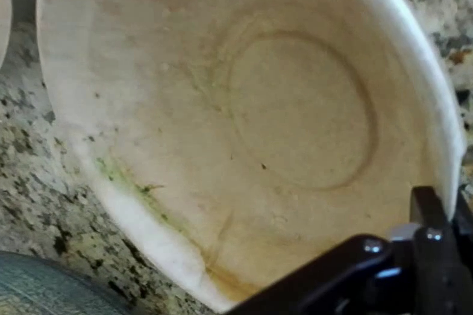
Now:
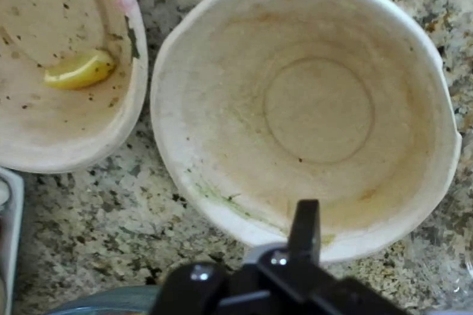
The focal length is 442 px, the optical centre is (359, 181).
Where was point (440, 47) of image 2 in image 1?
[463, 90]
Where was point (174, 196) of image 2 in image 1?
hidden
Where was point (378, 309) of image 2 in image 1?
on the gripper
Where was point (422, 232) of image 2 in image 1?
hidden
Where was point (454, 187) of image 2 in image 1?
hidden
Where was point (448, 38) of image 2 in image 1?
out of view
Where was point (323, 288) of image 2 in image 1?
on the gripper
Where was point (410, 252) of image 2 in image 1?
out of view
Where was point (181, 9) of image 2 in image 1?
out of view
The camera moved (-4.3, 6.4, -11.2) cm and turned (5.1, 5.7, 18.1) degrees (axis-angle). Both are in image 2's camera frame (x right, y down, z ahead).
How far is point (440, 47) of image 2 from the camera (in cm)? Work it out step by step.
Match in image 1: (463, 90)
Lens distortion: small
With the camera's turn undone = (463, 90) rotated by (-5.1, -5.7, -18.1) degrees = (391, 111)
Parallax in y = 111 - 47 = 64 px
Pixels from centre = 111 - 181 = -70 px
Depth = (focal length × move down - pixels from centre × move ahead) / parallax = (442 × 6.4 - (-70) × (-11.2)) / 64 = (2828.8 - 784) / 64 = 2044.8 / 64 = 31.9 cm
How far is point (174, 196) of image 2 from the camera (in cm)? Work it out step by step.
Match in image 1: hidden, so can't triangulate
Depth ≈ 40.6 cm
